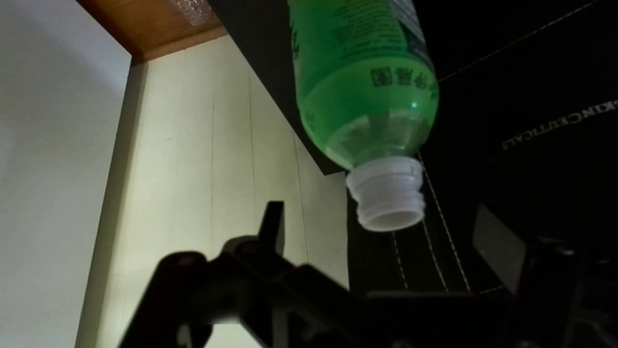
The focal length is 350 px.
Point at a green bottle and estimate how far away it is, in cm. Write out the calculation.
Location: (367, 82)
Edges: (301, 119), (437, 106)
Apparent span = √((437 - 301)² + (119 - 106)²) = 137 px
Physical span ≈ 5.9 cm
Distance = focal length · physical span / apparent span = 350 · 5.9 / 137 = 15.1 cm
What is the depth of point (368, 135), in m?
0.14
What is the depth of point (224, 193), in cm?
61.6
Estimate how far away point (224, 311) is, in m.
0.12
